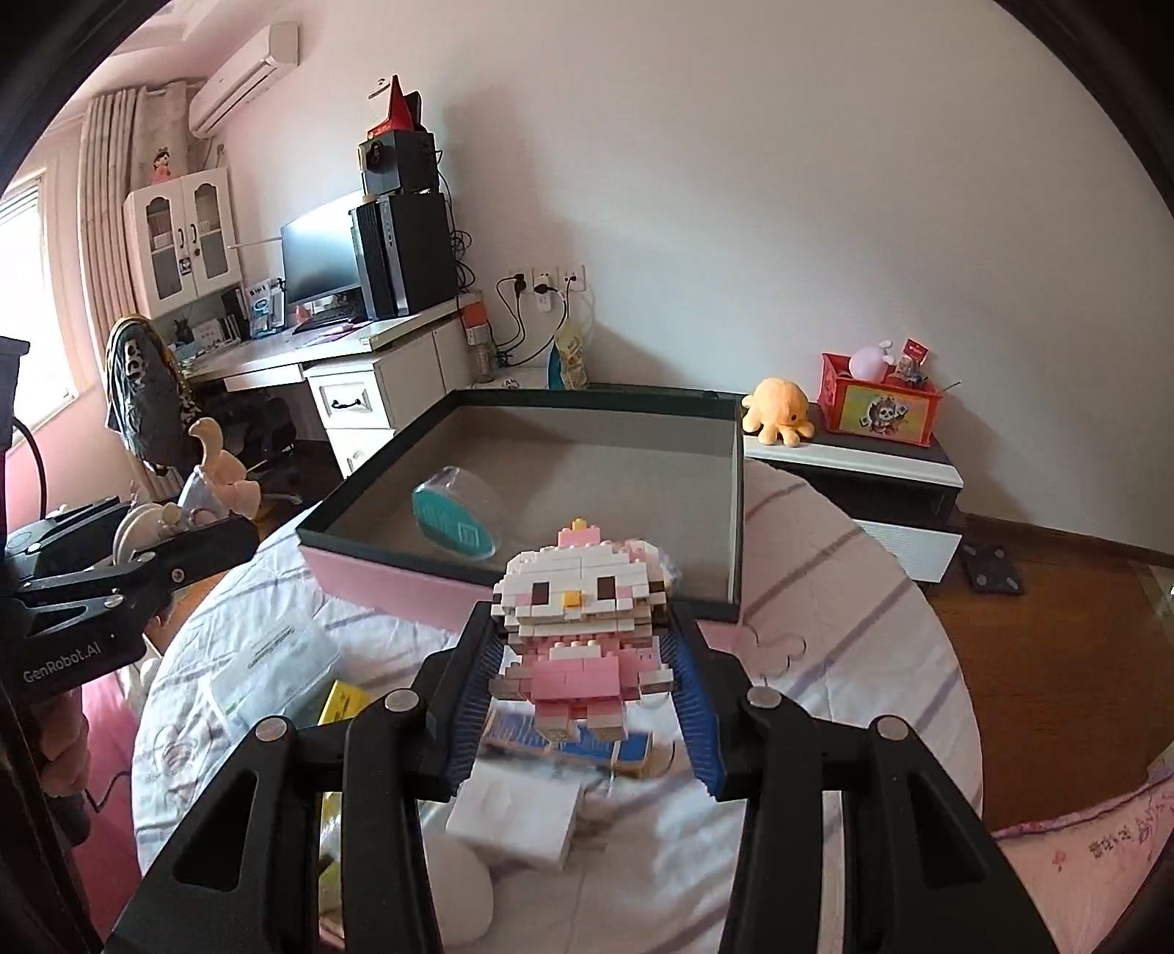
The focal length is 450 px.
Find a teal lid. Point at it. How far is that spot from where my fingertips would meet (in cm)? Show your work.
Where the fingertips would meet: at (581, 627), depth ≈ 12.9 cm
Teal lid: at (459, 518), depth ≈ 28.3 cm
Forward = object depth - fingertip depth = 28.3 - 12.9 = 15.4 cm
Right of the fingertips ≈ -7.7 cm
Down from the fingertips ≈ -2.6 cm
Distance = √(forward² + right² + down²) = √(15.4² + (-7.7)² + (-2.6)²) = 17.4 cm
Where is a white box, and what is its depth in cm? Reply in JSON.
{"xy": [514, 815], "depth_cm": 15.2}
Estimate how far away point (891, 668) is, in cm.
19.6
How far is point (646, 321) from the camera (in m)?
1.285
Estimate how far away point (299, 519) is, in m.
0.375
